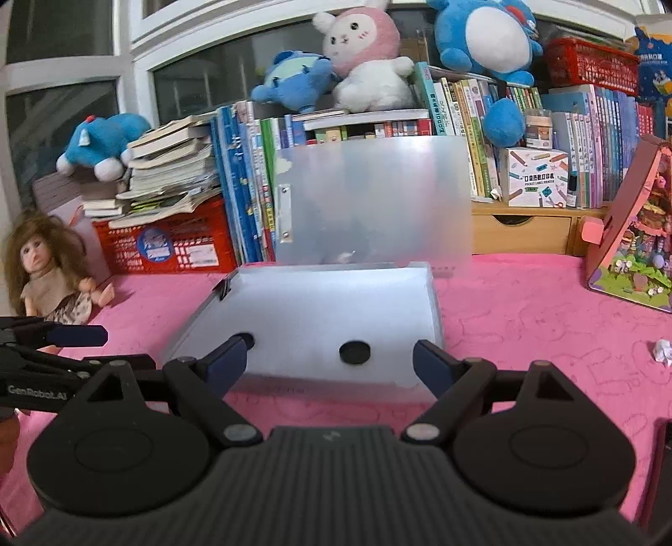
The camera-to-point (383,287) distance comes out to 43.4 cm.
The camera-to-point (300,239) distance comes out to 51.0 cm.
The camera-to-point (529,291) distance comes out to 38.4 cm.
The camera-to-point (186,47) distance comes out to 59.4 cm.
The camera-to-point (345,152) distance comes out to 47.1 cm.
